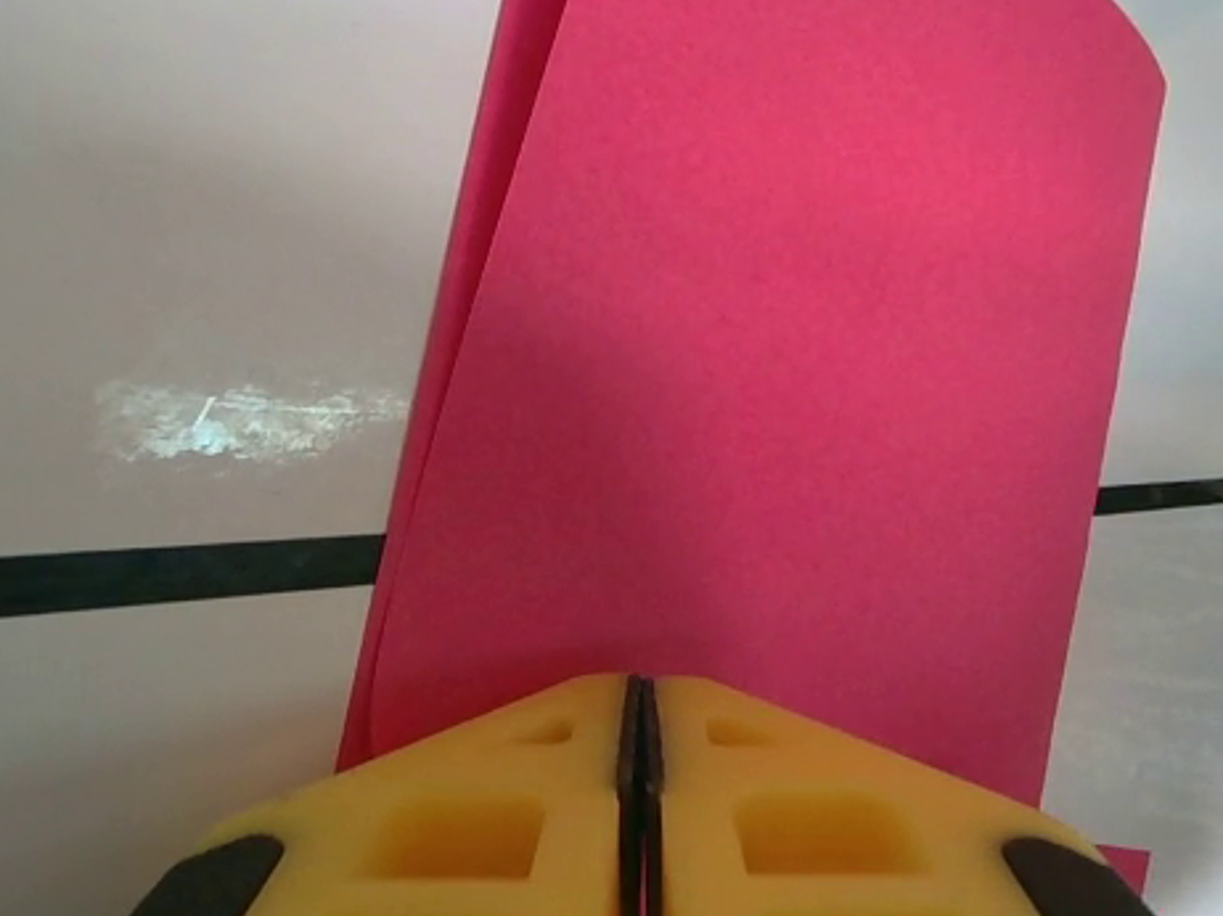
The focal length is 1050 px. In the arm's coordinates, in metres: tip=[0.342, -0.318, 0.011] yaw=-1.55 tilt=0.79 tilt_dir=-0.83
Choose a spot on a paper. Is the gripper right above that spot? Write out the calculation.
Paper: at (774, 403)
Going straight down, the gripper lands at: (618, 714)
Offset right in the picture ~ 0.019 m
Offset up in the picture ~ 0.029 m
Picture right, in the arm's axes = (cos(yaw), sin(yaw)) = (cos(-1.55), sin(-1.55)) = (0.021, -1.000)
Picture up, in the arm's axes = (-sin(yaw), cos(yaw)) = (1.000, 0.021)
Move = offset right * picture right + offset up * picture up = 0.019 * (0.021, -1.000) + 0.029 * (1.000, 0.021) = (0.029, -0.018) m
Goal = tip + move = (0.342, -0.318) + (0.029, -0.018) = (0.371, -0.336) m
Length of the move = sqrt(0.029**2 + (-0.018)**2) = 0.034 m
Lined up (within 0.02 m)? 0.034 >= 0.02, so no
